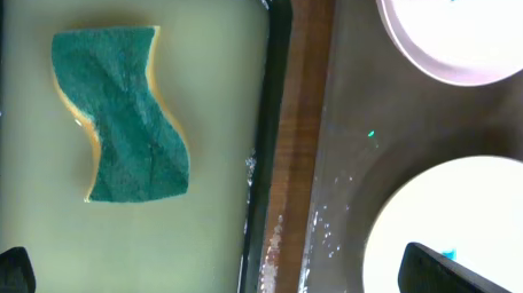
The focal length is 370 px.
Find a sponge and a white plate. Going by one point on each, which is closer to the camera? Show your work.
Sponge: pixel (101, 57), depth: about 24.3 cm
White plate: pixel (482, 207), depth: about 34.3 cm
Compare the depths: 24.3 < 34.3
Closer to the camera: sponge
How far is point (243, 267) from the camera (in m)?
0.30
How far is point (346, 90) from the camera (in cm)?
30.6
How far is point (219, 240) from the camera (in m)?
0.29
